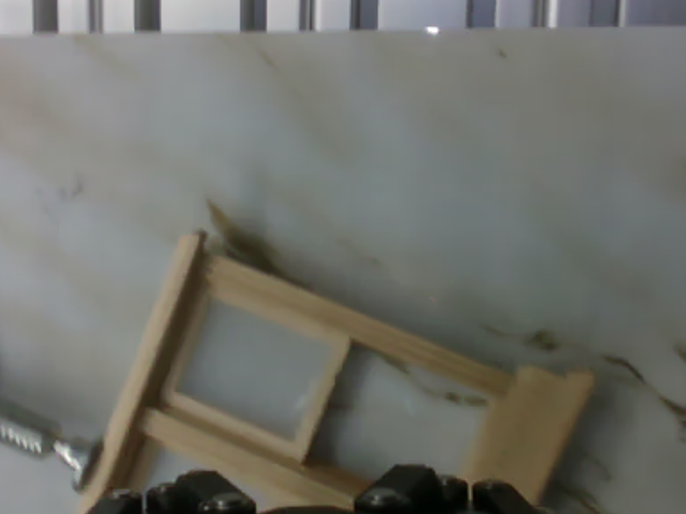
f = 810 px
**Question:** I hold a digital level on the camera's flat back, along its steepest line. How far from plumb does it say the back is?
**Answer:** 80°

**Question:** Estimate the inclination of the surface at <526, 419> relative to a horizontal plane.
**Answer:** 27°

